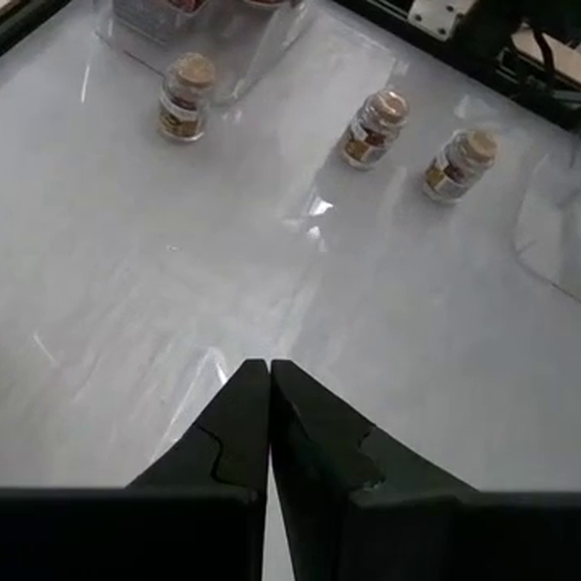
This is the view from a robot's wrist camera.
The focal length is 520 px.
Which image half, left or right, should the arm drop a lid in so it shares a side with the tan-lidded jar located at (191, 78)?
Left.

If you covered the half of the photo that doesn't show the tan-lidded jar, which half would stay visible, left or right?
Left.

